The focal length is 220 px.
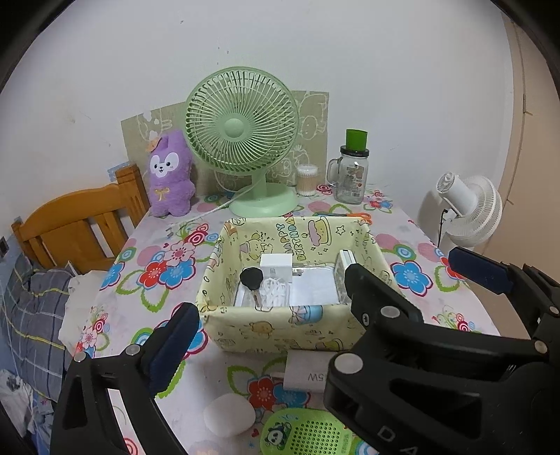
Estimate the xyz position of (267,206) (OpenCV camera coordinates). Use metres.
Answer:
(-0.032, -0.087, 0.483)

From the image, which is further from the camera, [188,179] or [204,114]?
[188,179]

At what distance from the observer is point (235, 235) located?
297 millimetres

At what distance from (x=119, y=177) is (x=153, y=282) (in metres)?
0.384

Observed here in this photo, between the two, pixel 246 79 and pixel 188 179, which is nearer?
pixel 246 79

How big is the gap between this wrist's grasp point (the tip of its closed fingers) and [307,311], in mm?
51

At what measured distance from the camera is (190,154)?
482 mm

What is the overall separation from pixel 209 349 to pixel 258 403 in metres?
0.092

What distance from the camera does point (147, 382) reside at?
0.057m

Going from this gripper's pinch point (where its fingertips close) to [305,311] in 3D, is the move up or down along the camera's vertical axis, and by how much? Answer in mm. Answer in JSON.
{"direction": "down", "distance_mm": 21}

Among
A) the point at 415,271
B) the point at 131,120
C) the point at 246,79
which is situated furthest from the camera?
the point at 131,120

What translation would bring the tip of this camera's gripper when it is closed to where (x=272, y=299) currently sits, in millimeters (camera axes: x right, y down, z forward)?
(-12, 35, 137)

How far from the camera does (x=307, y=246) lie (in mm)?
311

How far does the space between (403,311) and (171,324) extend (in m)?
0.097

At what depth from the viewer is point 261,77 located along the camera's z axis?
27.2 centimetres

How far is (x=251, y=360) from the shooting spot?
0.228 metres

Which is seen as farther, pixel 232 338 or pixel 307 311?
pixel 232 338

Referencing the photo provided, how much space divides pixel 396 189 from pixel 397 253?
42.6cm

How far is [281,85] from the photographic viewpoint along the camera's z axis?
28.5cm

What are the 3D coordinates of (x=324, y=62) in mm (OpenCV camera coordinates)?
(113, -487, 413)

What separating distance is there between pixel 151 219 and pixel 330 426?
591 millimetres

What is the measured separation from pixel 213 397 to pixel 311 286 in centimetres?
20.2

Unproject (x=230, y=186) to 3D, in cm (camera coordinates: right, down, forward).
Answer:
(-15.1, -17.0, 59.7)

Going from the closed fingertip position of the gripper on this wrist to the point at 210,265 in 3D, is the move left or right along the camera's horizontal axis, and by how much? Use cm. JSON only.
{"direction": "left", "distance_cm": 7.6}

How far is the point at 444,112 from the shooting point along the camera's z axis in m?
0.505

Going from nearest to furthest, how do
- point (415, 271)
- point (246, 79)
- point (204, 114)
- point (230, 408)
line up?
point (230, 408) < point (246, 79) < point (204, 114) < point (415, 271)

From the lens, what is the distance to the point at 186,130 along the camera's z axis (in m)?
0.335
